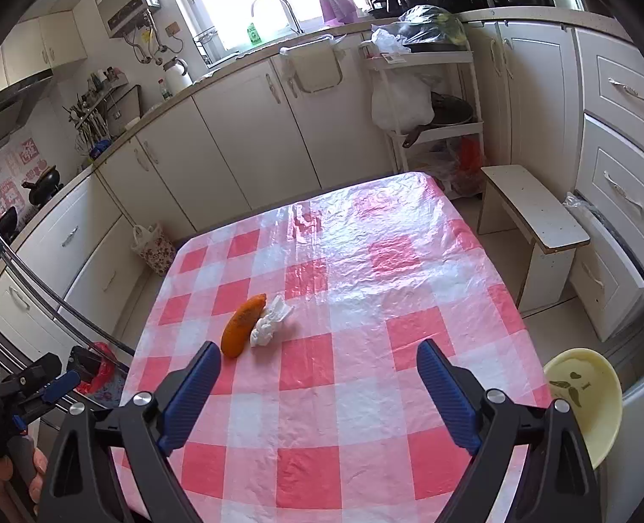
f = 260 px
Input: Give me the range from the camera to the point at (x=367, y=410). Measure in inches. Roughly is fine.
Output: 7 in
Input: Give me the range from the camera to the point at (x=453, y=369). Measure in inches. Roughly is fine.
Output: 3 in
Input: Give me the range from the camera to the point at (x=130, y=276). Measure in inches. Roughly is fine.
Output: 47 in
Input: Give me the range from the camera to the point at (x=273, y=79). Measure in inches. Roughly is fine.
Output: 33 in
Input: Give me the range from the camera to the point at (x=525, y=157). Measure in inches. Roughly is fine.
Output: 24 in
